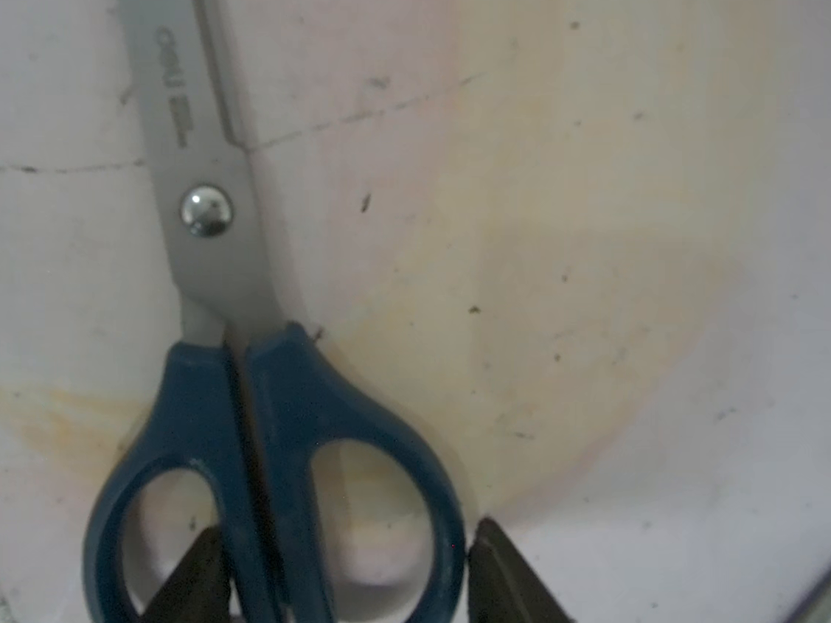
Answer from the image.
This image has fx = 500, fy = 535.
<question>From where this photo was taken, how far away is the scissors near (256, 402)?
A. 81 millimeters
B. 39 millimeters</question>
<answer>A</answer>
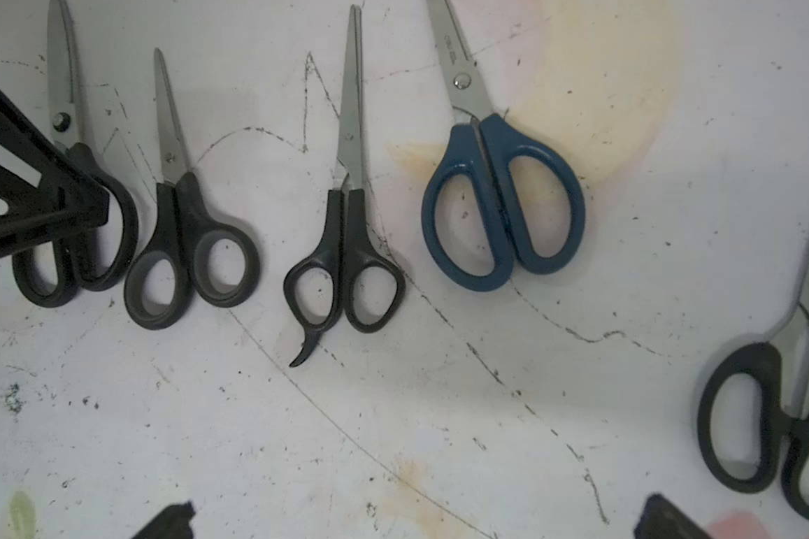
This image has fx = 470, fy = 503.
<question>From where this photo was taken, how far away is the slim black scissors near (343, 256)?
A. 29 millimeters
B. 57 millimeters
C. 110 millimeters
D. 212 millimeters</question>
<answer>D</answer>
